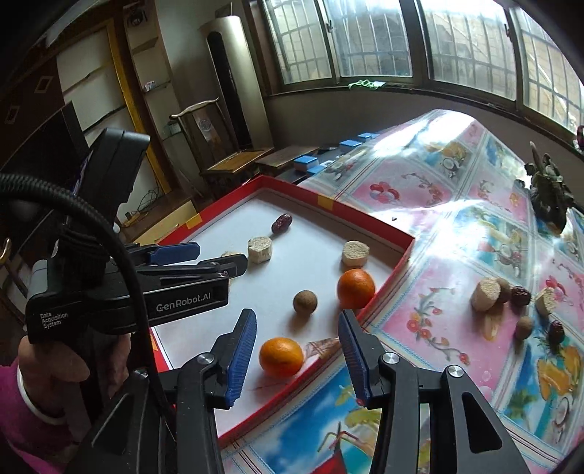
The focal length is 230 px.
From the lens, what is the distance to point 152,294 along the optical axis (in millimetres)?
86

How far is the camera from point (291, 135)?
1.706 m

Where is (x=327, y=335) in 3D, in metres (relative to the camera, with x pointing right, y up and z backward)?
(0.028, -0.064, -0.181)

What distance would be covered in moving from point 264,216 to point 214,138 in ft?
5.031

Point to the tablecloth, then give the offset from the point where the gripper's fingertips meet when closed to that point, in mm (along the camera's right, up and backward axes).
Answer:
(438, 321), offset (130, -20, -39)

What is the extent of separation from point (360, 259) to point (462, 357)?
0.138m

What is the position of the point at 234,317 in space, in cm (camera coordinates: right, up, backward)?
(-5.8, -5.6, -20.8)

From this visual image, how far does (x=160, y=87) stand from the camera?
1.140m

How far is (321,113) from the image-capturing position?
1383mm

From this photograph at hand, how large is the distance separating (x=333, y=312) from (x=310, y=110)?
1.707 meters

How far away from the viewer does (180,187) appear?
173.6 centimetres

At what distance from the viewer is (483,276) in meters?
0.182

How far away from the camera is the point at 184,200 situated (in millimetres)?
1558

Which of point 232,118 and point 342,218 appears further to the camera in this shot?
point 232,118

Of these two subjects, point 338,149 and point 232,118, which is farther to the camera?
point 232,118

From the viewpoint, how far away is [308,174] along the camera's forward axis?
0.388 meters

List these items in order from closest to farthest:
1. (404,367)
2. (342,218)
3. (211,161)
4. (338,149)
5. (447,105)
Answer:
1. (404,367)
2. (342,218)
3. (338,149)
4. (447,105)
5. (211,161)

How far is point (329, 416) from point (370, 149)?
40.0cm
